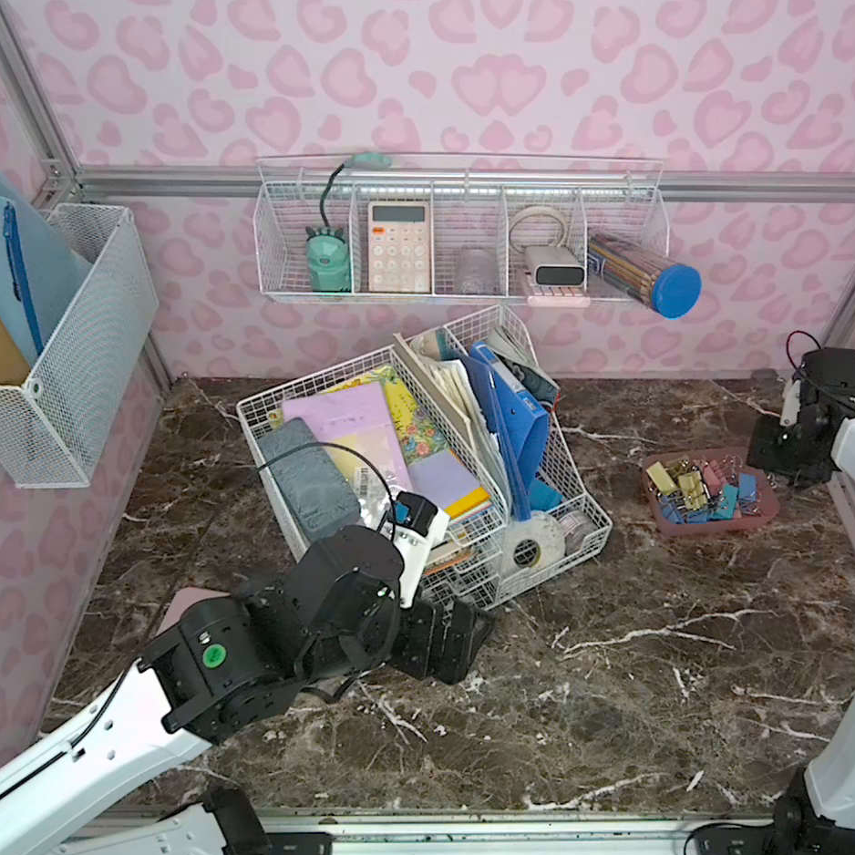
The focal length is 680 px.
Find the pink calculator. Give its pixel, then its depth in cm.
(398, 232), 96.3 cm
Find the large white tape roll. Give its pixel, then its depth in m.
(549, 537), 0.949 m
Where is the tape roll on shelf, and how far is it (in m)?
(528, 211), 0.972 m
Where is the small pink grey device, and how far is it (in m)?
(554, 275), 0.908 m
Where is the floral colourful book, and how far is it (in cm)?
(416, 433), 88.1 cm
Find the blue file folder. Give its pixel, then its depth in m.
(517, 422), 0.895 m
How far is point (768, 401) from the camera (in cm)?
119.8
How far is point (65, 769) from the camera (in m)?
0.415
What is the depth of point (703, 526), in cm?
101.5
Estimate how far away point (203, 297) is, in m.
1.134
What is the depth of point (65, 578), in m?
0.990
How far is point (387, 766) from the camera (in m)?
0.823
